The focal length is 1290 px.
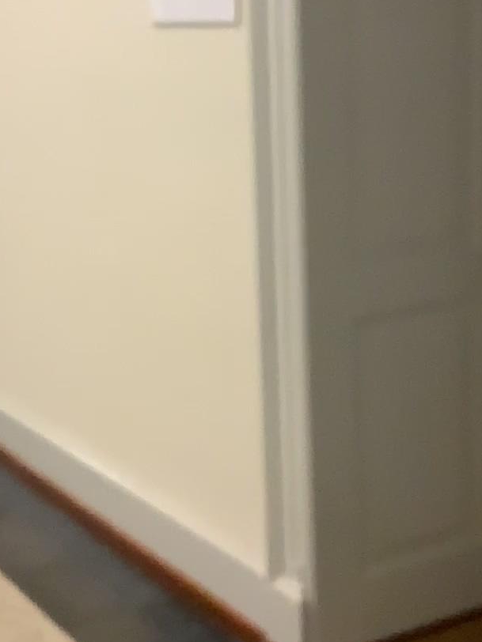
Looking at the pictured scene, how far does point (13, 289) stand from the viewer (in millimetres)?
4416

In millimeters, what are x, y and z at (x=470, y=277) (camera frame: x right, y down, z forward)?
(553, -106, 3119)

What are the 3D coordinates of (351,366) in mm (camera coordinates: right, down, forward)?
(250, 101, 2931)

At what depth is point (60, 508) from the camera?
415cm

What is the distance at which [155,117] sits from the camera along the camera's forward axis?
3.37m

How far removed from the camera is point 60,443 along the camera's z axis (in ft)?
13.9

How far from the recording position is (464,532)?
3260mm

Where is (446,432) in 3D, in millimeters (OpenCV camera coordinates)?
(499, 267, 3166)

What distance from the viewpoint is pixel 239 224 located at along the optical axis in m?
3.06

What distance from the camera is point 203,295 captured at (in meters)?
3.28

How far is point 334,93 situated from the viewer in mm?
2773

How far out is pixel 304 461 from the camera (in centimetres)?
293
